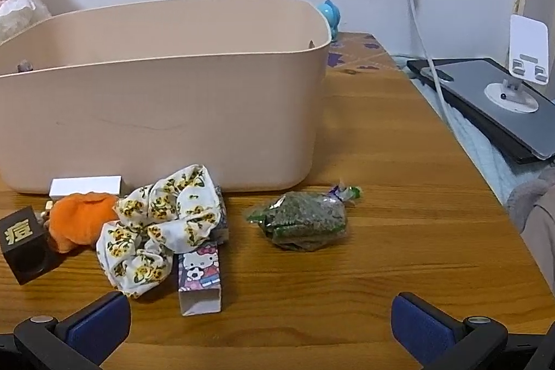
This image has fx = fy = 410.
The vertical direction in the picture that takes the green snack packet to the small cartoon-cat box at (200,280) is down.
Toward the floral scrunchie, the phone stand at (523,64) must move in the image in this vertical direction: down.
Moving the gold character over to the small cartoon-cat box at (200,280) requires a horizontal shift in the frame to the right.
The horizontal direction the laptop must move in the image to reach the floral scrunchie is left.
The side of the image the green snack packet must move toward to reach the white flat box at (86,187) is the left.
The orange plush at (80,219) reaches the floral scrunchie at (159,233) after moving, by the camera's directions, 6.2 cm right, 0.6 cm down and 2.1 cm back.
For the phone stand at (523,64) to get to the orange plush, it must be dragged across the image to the left.
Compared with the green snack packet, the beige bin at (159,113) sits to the left in the photo.
